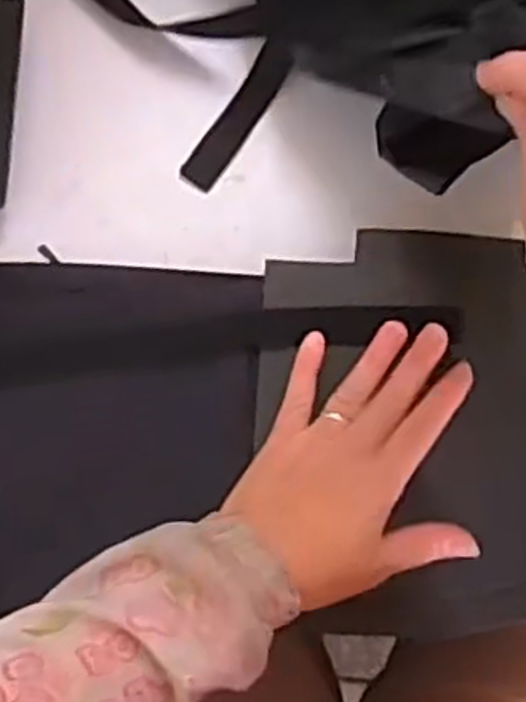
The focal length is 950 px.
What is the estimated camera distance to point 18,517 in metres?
0.525

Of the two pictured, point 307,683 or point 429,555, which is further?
point 307,683

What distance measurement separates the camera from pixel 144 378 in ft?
1.735

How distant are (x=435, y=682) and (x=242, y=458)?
22.8cm

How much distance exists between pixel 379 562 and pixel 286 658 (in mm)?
155

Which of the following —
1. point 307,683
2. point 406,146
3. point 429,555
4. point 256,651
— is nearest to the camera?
point 256,651

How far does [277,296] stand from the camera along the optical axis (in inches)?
20.75

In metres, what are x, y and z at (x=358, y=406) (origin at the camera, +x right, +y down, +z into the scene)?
(0.049, 0.030, 0.494)

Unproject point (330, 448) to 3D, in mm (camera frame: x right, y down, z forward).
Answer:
(34, 51, 485)

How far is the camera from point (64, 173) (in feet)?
1.867

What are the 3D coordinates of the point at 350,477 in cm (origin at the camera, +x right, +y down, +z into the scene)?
(4.4, 6.4, 47.3)

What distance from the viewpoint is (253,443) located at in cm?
51.2

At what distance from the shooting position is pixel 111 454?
0.526 meters

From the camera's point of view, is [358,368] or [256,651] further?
[358,368]

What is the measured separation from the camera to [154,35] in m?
0.584

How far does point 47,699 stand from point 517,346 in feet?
1.001

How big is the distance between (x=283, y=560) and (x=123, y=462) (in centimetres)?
12.1

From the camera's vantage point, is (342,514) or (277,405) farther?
(277,405)

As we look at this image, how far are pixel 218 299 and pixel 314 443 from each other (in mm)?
101

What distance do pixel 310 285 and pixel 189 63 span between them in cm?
16.0

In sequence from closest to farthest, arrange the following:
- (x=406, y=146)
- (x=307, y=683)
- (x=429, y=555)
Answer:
(x=429, y=555), (x=406, y=146), (x=307, y=683)

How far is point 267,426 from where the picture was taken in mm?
514

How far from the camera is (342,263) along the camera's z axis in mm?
530
